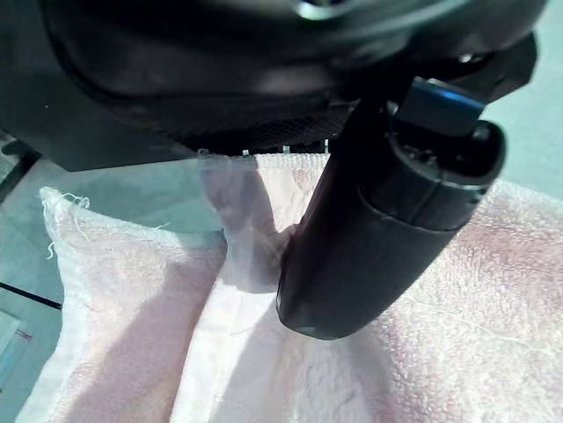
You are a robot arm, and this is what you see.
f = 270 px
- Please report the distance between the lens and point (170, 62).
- 5 cm.
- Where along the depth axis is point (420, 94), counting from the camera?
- 5 cm.
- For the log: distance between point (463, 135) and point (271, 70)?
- 4 cm.
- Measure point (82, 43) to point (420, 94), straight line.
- 6 cm.
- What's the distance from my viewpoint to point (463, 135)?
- 5 cm.
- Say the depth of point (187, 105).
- 6 cm.
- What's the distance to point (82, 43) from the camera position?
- 5 cm.
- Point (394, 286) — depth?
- 6 cm.
